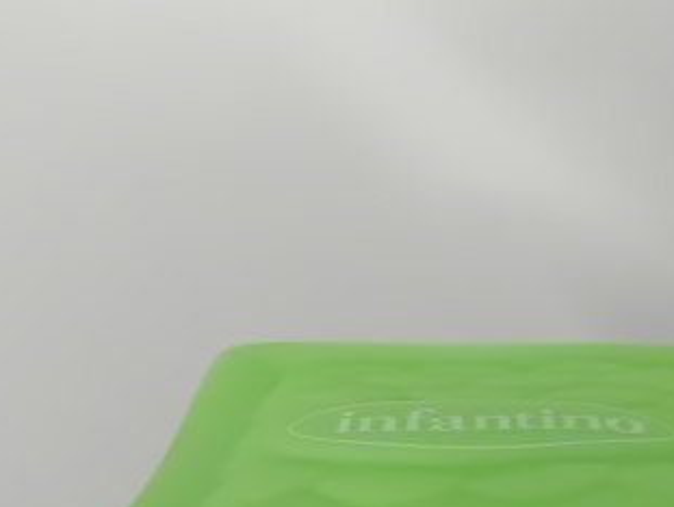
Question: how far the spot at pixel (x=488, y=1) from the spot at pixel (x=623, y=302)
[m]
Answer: approx. 0.066 meters

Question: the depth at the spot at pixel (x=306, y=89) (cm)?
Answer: approx. 22.0 centimeters

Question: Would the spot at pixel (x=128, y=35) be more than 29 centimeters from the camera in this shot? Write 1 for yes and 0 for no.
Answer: 0

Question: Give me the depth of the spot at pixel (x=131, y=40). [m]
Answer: approx. 0.223 meters

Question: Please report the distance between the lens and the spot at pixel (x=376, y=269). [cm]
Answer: approx. 22.6 centimeters

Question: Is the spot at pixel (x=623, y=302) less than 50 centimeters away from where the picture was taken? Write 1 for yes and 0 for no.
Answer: 1

